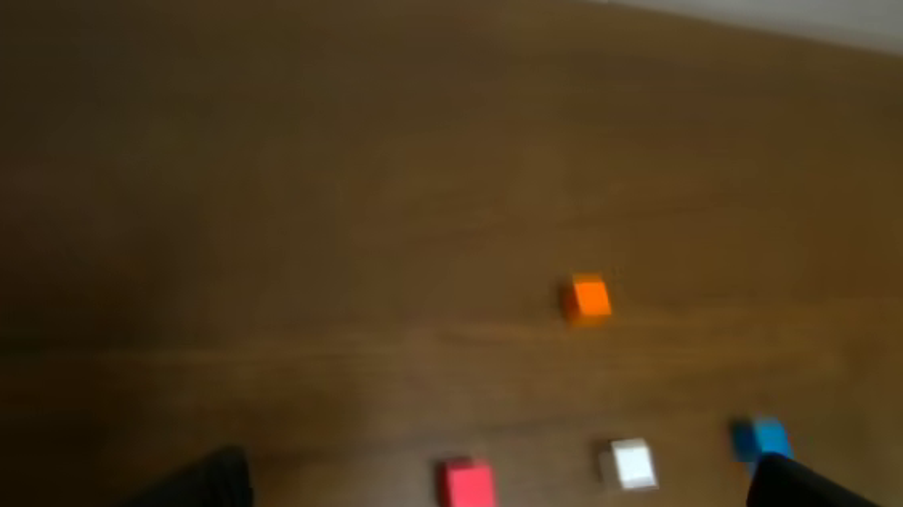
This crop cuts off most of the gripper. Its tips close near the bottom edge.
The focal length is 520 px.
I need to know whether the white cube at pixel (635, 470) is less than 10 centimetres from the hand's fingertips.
no
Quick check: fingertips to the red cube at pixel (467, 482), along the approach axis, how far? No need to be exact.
15 centimetres
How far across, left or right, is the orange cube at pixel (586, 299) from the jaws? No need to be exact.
5 centimetres right
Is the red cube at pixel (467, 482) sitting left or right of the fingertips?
left
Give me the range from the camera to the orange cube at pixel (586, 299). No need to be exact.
39 centimetres
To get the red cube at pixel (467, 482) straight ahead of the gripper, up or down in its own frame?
down
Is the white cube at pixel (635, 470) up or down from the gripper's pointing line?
down
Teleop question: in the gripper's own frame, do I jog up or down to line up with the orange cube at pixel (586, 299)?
down
